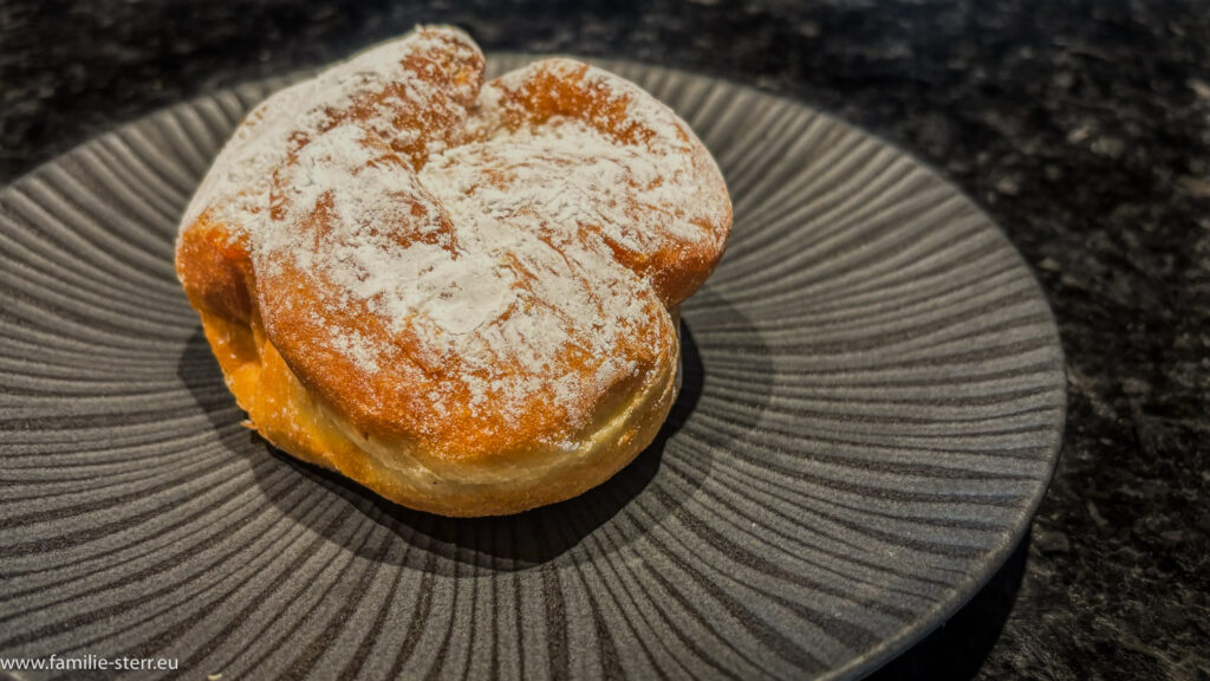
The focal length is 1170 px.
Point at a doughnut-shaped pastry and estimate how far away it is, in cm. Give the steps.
Position in the image: (453, 270)
Edges: (177, 270), (714, 264)
Apparent size = sqrt((714 - 177)^2 + (270 - 264)^2) = 537 px
True size: about 10.0 cm
Distance from the camera = focal length * true size / apparent size = 1170 * 10.0 / 537 = 21.8 cm
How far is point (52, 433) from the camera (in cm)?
23.4
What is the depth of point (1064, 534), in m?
0.237
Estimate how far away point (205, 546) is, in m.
0.215
